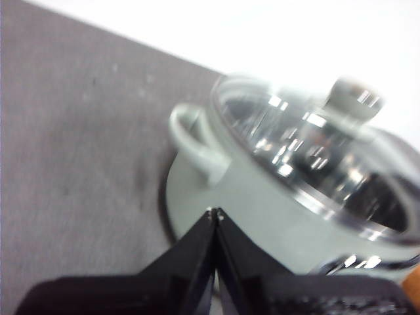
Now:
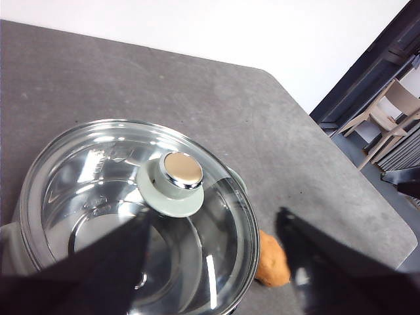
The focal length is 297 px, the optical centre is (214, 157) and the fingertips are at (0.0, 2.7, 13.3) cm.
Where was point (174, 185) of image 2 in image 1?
[355, 98]
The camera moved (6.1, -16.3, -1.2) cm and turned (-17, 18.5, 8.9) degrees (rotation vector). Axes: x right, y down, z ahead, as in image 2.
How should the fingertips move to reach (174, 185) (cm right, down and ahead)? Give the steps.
Match in image 1: (355, 98)
Lens distortion: small
Without the rotation = (355, 98) rotated by (17, -18.5, -8.9) degrees = (241, -7)
Parallax in y = -7 - 185 = -192 px
Pixels from centre = -7 - 157 = -164 px
Depth = (focal length * move down - pixels from centre * move ahead) / parallax = (297 * (-16.3) - (-164) * (-1.2)) / (-192) = (-4841.1 - 196.8) / (-192) = -5037.9 / (-192) = 26.2 cm
Right of the camera = (x - centre x) * depth / focal length = (174 - 214) * 26.2 / 297 = -3.5 cm
Down from the camera = (y - centre y) * depth / focal length = (185 - 157) * 26.2 / 297 = 2.5 cm
Offset = (right, down, depth) - fingertips = (-3.5, 2.5, 26.2) - (0.0, 2.7, 13.3) = (-3.5, -0.2, 12.9) cm
Is that point where the fingertips would close? no
